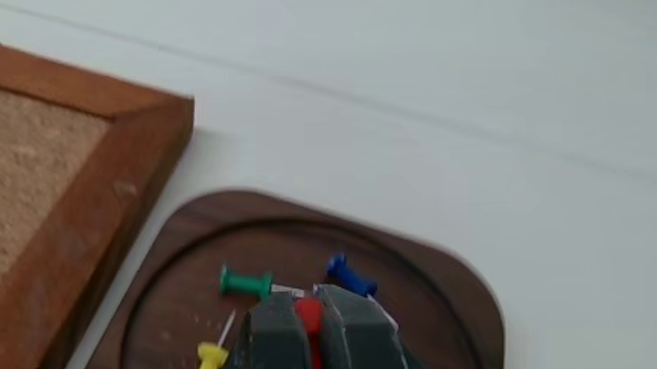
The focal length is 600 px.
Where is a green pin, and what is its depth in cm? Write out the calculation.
Position in the image: (244, 283)
Opposite edges: (219, 279), (271, 285)
Size in the image = sqrt((271 - 219)^2 + (285 - 279)^2) = 52 px
Physical size: about 1.3 cm
Distance = focal length * physical size / size in the image = 600 * 1.3 / 52 = 15.0 cm
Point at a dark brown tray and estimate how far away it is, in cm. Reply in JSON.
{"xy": [441, 289], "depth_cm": 15.0}
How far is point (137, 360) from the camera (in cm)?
12.9
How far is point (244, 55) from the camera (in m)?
0.221
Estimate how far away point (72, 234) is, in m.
0.144
